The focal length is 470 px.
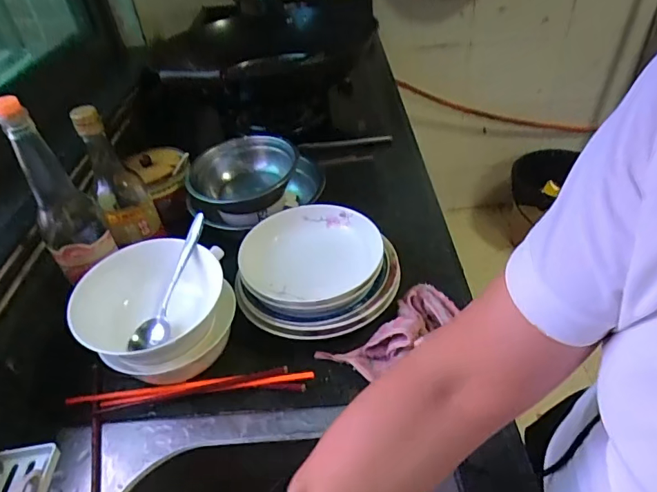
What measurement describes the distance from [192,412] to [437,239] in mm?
430

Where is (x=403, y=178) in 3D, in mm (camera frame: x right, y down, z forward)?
(143, -129, 893)

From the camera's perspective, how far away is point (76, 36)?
1.03 metres

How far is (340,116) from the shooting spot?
110.1cm

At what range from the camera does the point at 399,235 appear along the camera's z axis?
2.356ft

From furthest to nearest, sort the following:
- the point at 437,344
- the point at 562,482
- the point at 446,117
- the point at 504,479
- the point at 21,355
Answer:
the point at 446,117 > the point at 21,355 > the point at 504,479 > the point at 562,482 > the point at 437,344

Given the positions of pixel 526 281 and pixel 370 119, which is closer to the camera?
pixel 526 281

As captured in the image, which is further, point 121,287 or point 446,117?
point 446,117

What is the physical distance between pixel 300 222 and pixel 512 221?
149.4 cm

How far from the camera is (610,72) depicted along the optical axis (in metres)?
1.95

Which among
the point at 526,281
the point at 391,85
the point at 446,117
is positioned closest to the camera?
the point at 526,281

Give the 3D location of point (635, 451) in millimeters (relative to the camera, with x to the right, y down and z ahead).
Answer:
(146, 97, 221)

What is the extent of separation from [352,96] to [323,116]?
81mm

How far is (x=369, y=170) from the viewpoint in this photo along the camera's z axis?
90.9 cm

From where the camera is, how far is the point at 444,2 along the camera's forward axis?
175.8 cm

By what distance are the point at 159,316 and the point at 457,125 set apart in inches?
69.70

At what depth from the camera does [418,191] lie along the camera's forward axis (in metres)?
0.85

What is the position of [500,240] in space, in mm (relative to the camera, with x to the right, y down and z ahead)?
(684, -23, 1852)

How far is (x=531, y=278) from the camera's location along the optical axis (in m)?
0.26

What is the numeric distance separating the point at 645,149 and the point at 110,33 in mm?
1093

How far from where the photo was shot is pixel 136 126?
3.676ft

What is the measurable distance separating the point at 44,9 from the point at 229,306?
83.4 centimetres

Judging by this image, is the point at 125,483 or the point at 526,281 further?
the point at 125,483
